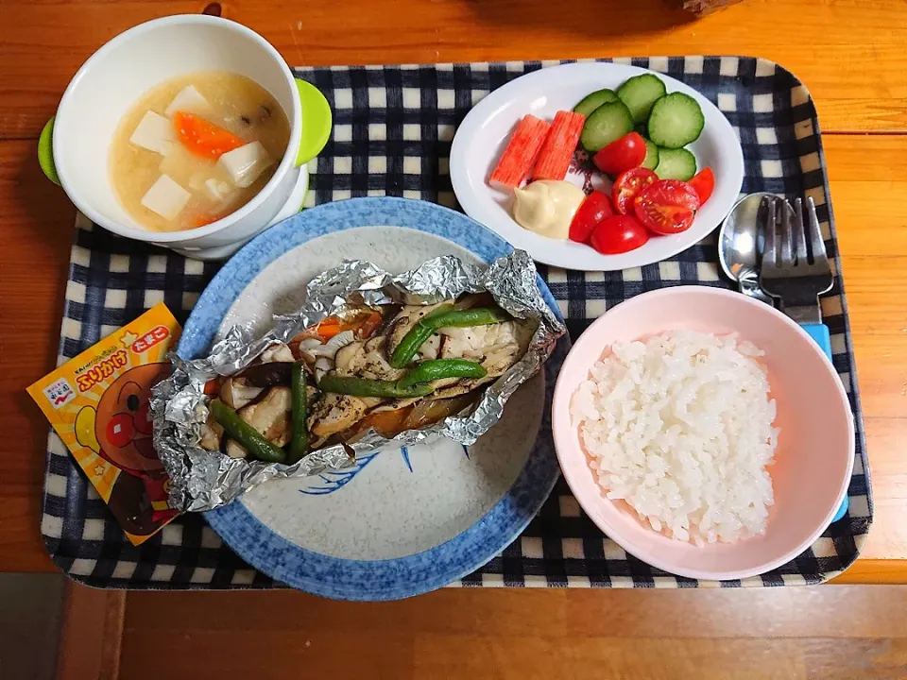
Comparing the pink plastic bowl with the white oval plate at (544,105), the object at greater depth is the white oval plate.
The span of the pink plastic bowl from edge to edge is 12.0 cm.
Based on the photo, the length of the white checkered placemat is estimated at 36.7 cm.
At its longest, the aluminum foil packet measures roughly 16.5 cm.
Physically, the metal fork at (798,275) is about 14.0 cm in length.
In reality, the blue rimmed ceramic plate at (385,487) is 16.6 cm wide.
